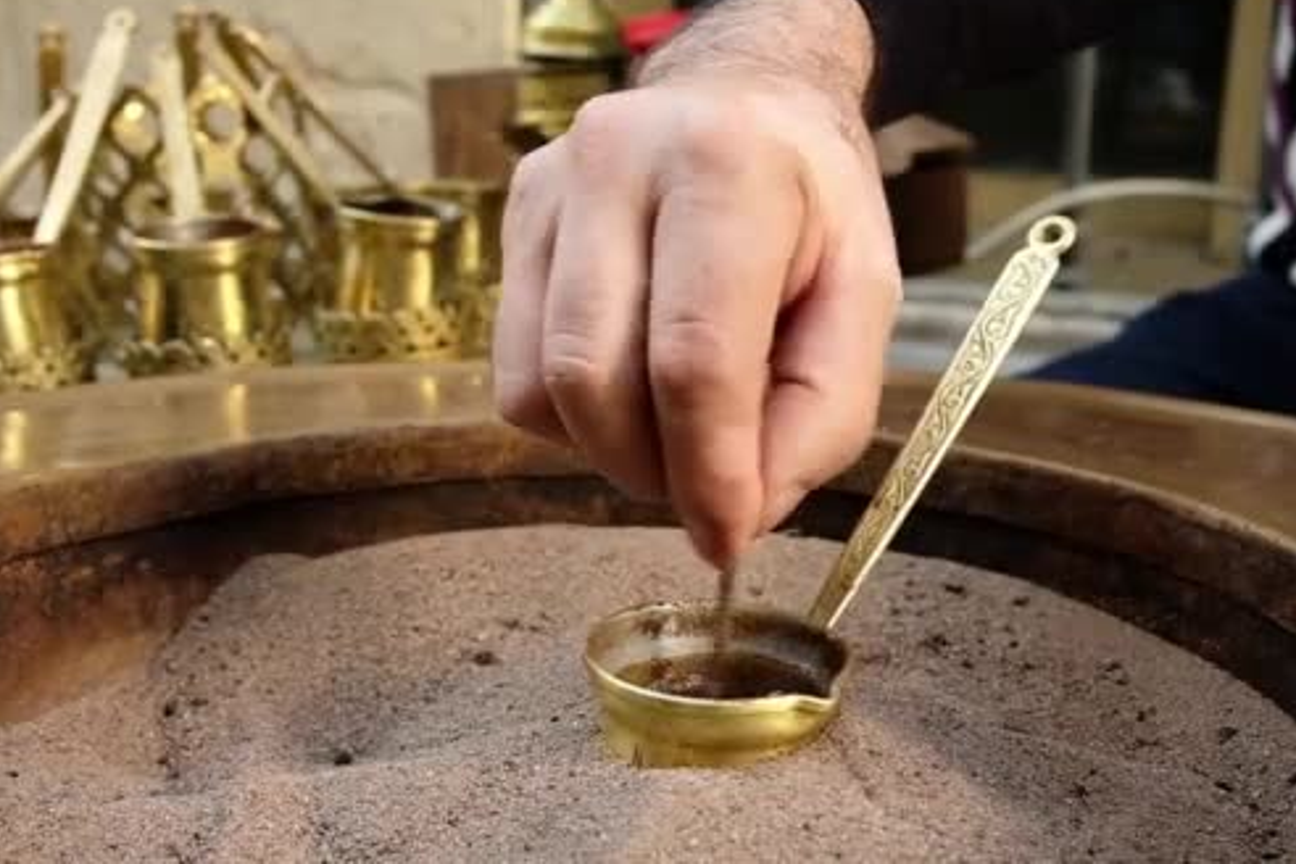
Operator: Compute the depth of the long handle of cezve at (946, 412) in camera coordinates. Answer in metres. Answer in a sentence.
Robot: The long handle of cezve at (946, 412) sits 0.686 m from the camera.
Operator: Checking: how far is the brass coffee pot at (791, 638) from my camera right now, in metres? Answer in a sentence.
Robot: The distance between the lens and the brass coffee pot at (791, 638) is 0.686 m.
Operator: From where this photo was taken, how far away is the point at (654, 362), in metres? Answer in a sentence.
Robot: In this image, the depth of the point at (654, 362) is roughly 0.597 m.
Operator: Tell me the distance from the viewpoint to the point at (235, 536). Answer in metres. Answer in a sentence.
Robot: The camera is separated from the point at (235, 536) by 0.797 m.
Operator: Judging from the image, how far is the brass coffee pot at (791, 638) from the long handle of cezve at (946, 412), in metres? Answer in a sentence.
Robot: The distance from the brass coffee pot at (791, 638) to the long handle of cezve at (946, 412) is 0.070 m.
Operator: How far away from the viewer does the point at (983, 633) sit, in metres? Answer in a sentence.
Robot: The picture puts the point at (983, 633) at a depth of 0.755 m.
